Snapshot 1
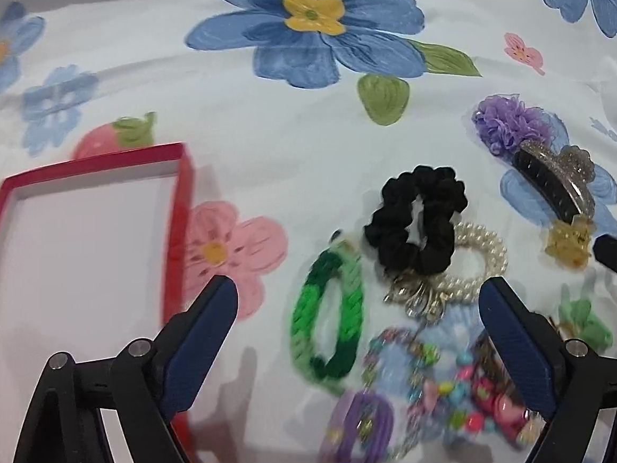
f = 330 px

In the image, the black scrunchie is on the right.
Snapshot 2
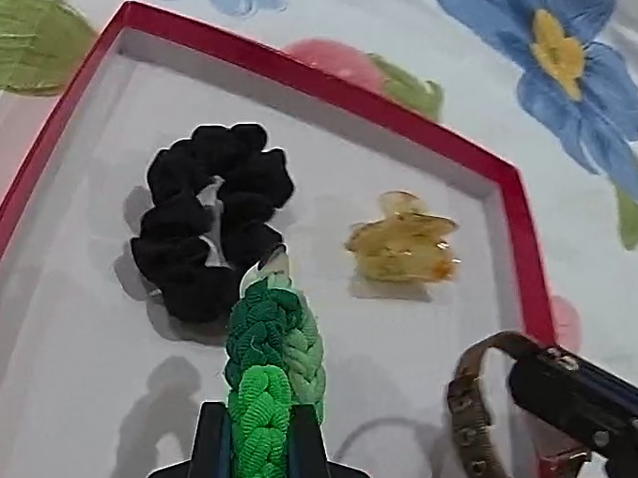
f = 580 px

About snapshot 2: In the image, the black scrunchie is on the left.
